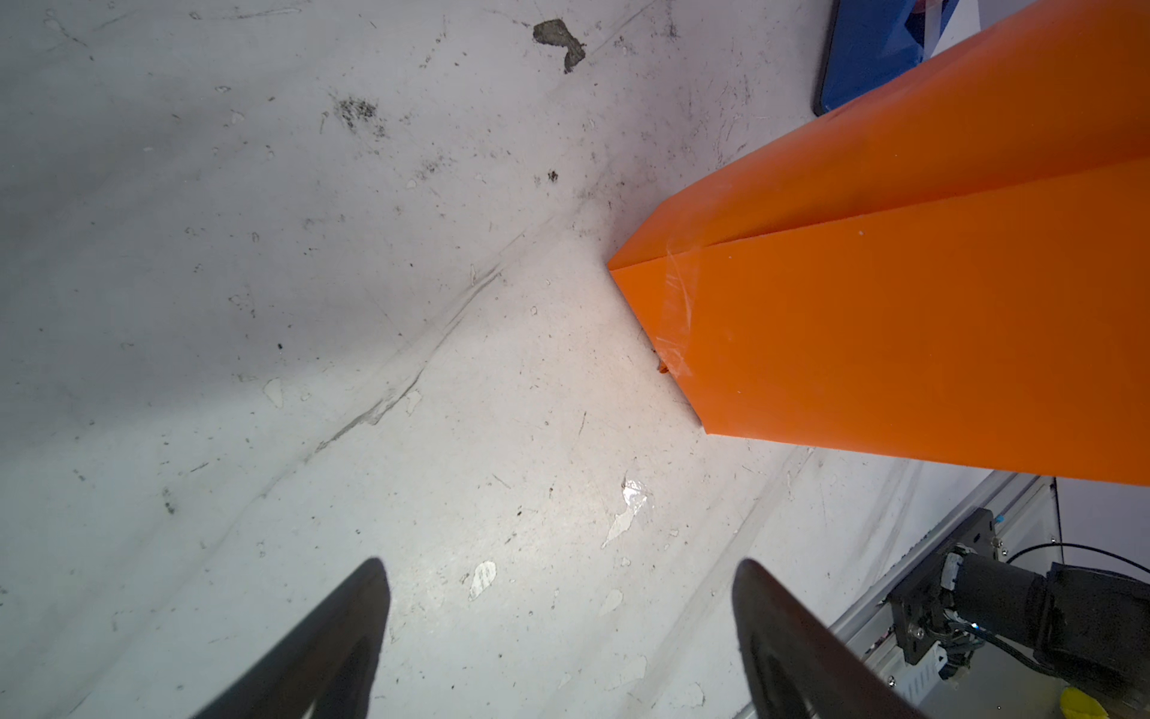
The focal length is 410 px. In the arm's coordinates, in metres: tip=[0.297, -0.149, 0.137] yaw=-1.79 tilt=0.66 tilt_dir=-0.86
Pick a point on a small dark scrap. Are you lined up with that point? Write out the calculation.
Small dark scrap: pixel (548, 33)
Spot straight below the gripper: (458, 476)
Error right in the picture ≈ 0.048 m
Error up in the picture ≈ 0.228 m
Picture right, in the arm's axes = (cos(yaw), sin(yaw)) = (cos(-1.79), sin(-1.79)) = (-0.217, -0.976)
Picture up, in the arm's axes = (-sin(yaw), cos(yaw)) = (0.976, -0.217)
Move = error right * picture right + error up * picture up = 0.048 * (-0.217, -0.976) + 0.228 * (0.976, -0.217) = (0.212, -0.096) m
Goal = tip + move = (0.297, -0.149) + (0.212, -0.096) = (0.509, -0.245) m
Length of the move = sqrt(0.212^2 + (-0.096)^2) = 0.233 m
Lined up (within 0.02 m)? 0.233 >= 0.02, so no
